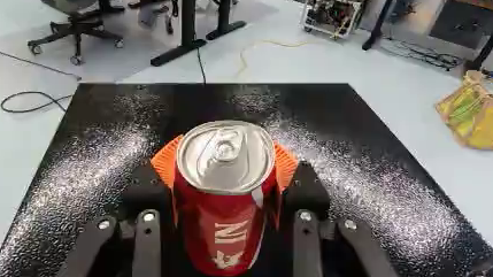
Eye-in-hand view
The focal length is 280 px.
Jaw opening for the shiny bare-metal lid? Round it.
2 in.
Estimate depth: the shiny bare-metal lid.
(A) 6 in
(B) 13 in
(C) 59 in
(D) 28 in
A
